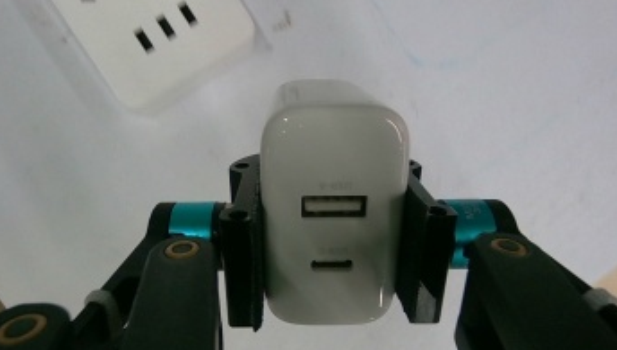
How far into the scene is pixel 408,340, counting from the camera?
approx. 10.8 inches

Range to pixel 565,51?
approx. 11.5 inches

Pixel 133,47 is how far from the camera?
approx. 8.2 inches

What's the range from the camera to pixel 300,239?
approx. 3.6 inches

